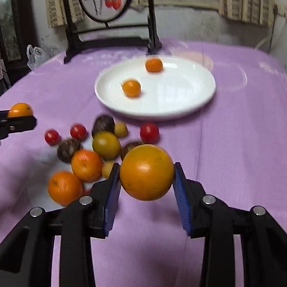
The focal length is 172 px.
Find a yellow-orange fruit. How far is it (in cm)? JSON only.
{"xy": [147, 172], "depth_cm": 9.5}
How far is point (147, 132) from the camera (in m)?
0.25
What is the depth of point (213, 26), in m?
0.93
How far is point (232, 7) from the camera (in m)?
0.64
